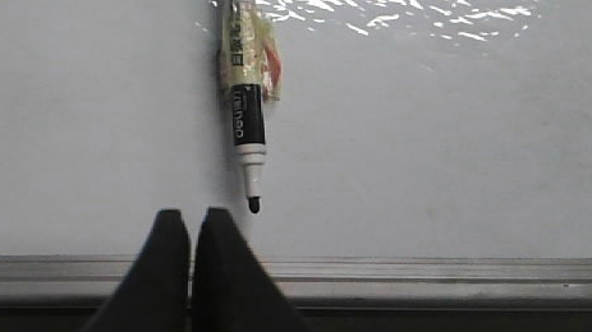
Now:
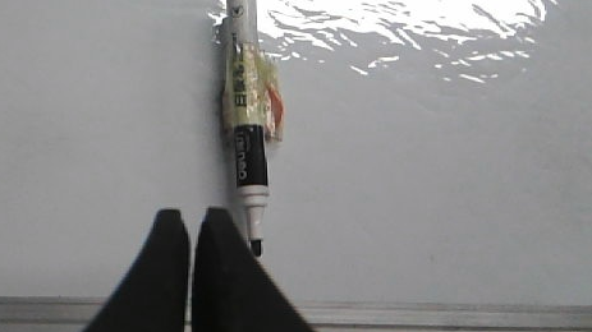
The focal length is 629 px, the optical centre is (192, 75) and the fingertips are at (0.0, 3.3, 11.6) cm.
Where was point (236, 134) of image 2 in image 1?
[233, 93]
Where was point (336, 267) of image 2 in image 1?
[334, 223]
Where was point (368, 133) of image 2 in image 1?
[367, 92]
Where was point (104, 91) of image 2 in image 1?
[98, 52]
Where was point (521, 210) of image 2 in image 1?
[519, 165]
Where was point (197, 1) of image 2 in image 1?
out of view
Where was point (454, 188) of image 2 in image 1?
[453, 145]
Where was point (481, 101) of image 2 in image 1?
[481, 58]
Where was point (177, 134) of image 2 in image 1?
[173, 94]
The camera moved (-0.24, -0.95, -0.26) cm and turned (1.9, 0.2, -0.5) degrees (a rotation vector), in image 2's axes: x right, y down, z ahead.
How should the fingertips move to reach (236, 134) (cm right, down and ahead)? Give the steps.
Same point in image 1: (233, 93)
Lens distortion: small
With the camera's turn undone = (233, 93) rotated by (-1.9, -0.2, 0.5) degrees = (231, 114)
Disparity in y = 114 − 134 = -20 px
Pixels from centre = 114 − 75 = 39 px
Depth = (focal length × move down − pixels from centre × move ahead) ÷ disparity = (629 × (-0.95) − 39 × (-0.26)) ÷ (-20) = (-597.55 − (-10.14)) ÷ (-20) = -587.41 ÷ (-20) = 29.4 cm
Right of the camera = (x − centre x) × depth ÷ focal length = (236 − 192) × 29.4 ÷ 629 = 2.1 cm
Down from the camera = (y − centre y) × depth ÷ focal length = (134 − 75) × 29.4 ÷ 629 = 2.8 cm
Offset = (right, down, depth) − fingertips = (2.1, 2.8, 29.4) − (0.0, 3.3, 11.6) = (2.1, -0.5, 17.8) cm
Would the fingertips close on that exact spot? no
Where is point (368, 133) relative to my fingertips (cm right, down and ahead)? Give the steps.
Same point in image 1: (367, 92)
Lens distortion: small
With the camera's turn undone = (367, 92) rotated by (-1.9, -0.2, 0.5) degrees = (365, 114)
Disparity in y = 114 − 133 = -19 px
Pixels from centre = 114 − 75 = 39 px
Depth = (focal length × move down − pixels from centre × move ahead) ÷ disparity = (629 × (-0.95) − 39 × (-0.26)) ÷ (-19) = (-597.55 − (-10.14)) ÷ (-19) = -587.41 ÷ (-19) = 30.9 cm
Right of the camera = (x − centre x) × depth ÷ focal length = (368 − 192) × 30.9 ÷ 629 = 8.6 cm
Down from the camera = (y − centre y) × depth ÷ focal length = (133 − 75) × 30.9 ÷ 629 = 2.8 cm
Offset = (right, down, depth) − fingertips = (8.6, 2.8, 30.9) − (0.0, 3.3, 11.6) = (8.6, -0.5, 19.3) cm
Would the fingertips close on that exact spot? no
